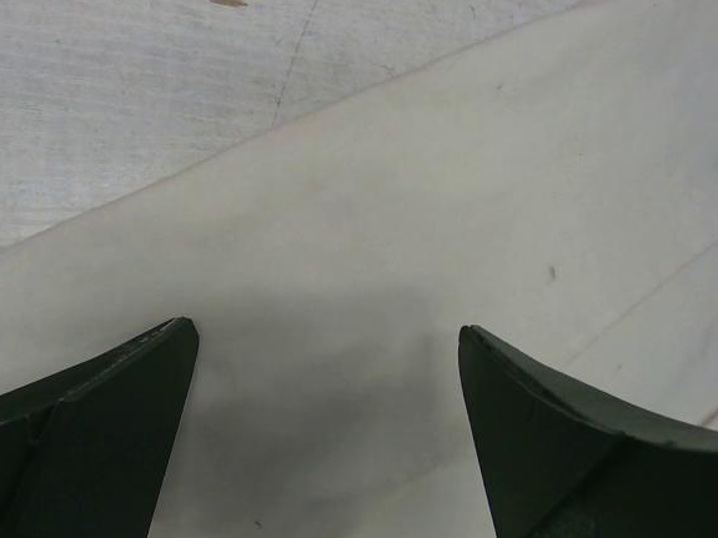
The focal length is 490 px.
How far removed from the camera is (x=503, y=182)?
19.4 cm

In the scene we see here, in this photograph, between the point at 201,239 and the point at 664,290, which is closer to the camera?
the point at 201,239

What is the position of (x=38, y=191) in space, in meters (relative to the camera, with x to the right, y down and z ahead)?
(-0.096, -0.023, 0.142)

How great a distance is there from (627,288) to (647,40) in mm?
114

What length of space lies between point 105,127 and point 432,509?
0.170 m

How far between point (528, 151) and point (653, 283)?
81 mm

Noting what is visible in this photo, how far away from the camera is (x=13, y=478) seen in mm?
67

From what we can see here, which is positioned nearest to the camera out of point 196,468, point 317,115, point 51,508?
point 51,508

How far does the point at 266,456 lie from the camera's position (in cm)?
15.6

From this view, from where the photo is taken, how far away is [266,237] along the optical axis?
0.160 m

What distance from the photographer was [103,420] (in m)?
0.092

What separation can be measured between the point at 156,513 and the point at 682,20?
0.299 m

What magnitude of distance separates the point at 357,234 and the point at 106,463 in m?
0.105

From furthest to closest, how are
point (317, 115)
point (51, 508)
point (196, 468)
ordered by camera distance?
point (317, 115) > point (196, 468) > point (51, 508)

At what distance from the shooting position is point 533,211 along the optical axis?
0.648ft

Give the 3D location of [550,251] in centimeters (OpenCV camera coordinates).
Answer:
(7.6, -0.7, 19.8)

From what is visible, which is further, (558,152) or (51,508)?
(558,152)

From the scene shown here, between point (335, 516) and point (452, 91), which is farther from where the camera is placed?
point (452, 91)

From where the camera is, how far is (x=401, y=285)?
17.5 cm

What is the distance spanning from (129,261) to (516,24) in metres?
0.176

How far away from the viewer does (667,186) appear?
0.222 m

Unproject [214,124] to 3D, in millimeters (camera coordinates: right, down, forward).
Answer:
(-48, -48, 161)

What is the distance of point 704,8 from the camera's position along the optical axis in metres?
0.240
